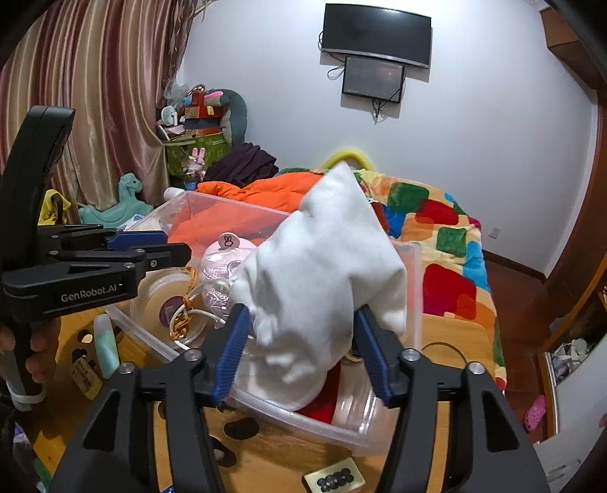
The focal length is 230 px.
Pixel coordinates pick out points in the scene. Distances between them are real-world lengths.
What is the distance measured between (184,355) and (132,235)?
13.9 cm

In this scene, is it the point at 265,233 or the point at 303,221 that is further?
the point at 265,233

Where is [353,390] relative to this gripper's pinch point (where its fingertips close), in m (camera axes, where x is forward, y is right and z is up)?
(0.023, 0.040, -0.068)

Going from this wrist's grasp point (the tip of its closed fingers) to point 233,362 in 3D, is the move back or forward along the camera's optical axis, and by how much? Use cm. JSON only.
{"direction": "back", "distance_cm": 4.5}

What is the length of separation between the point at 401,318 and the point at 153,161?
2008mm

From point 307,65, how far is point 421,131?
932 millimetres

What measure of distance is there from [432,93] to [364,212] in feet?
5.502

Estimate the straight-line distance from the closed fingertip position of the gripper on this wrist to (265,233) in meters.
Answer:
0.117

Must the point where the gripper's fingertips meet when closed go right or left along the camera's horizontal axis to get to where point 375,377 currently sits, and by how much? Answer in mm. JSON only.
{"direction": "right", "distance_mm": 27}

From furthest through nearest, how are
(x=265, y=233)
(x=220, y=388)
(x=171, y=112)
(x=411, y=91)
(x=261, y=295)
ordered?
(x=171, y=112) > (x=411, y=91) > (x=265, y=233) > (x=261, y=295) > (x=220, y=388)

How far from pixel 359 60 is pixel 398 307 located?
1656 mm

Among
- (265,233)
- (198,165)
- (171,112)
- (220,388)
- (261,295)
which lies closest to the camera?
(220,388)

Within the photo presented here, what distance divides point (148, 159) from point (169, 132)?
0.895 feet

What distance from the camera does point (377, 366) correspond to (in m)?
0.074

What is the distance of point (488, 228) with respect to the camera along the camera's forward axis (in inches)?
56.72

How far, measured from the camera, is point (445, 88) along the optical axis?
1.049 meters

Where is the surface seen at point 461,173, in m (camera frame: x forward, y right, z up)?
(1.333, 1.176, 0.569)

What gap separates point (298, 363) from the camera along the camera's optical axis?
0.117 meters

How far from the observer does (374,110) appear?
1.344 meters

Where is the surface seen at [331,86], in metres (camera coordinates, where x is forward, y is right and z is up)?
(1.340, 0.231, 1.161)

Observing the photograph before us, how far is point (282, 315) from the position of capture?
110mm

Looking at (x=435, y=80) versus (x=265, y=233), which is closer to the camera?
(x=265, y=233)

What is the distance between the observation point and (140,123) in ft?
4.284

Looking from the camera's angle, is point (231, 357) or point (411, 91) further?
point (411, 91)

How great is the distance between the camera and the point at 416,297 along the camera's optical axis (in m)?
0.140

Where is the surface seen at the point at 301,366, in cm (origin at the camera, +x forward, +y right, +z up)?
(11.7, 0.1, -6.2)

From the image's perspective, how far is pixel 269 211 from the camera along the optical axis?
0.215 m
